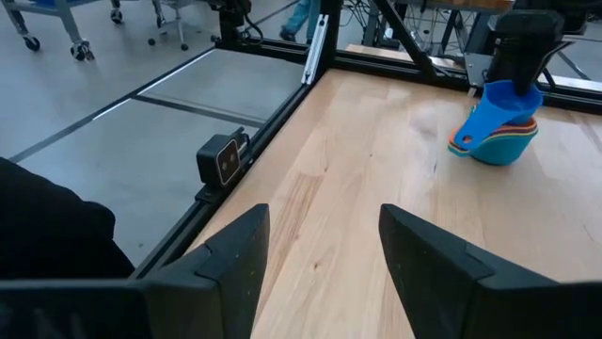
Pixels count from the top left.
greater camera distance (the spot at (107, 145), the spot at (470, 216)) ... the spot at (107, 145)
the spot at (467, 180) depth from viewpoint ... 41 cm
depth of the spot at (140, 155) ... 168 cm
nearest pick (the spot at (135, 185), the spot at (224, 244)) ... the spot at (224, 244)
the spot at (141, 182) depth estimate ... 151 cm
